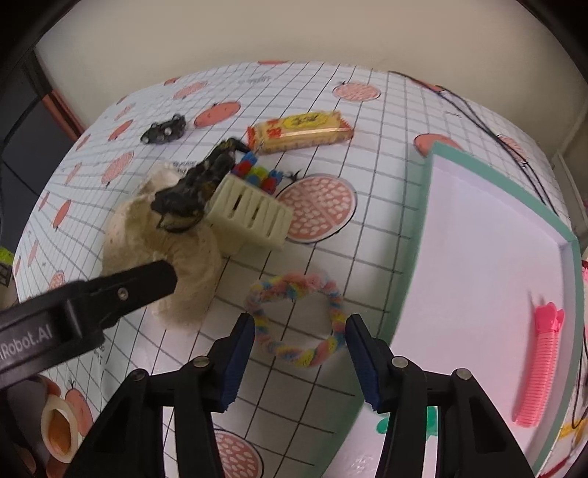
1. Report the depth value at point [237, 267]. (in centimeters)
Its depth is about 16.4 centimeters.
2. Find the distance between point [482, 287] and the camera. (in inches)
Roughly 5.3 inches from the viewpoint.
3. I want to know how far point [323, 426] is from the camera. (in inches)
4.6 inches.
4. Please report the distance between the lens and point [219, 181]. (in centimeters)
I'd say 14.0 centimeters.
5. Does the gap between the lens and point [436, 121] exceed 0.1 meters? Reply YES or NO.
YES
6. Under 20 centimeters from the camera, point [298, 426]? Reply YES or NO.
YES
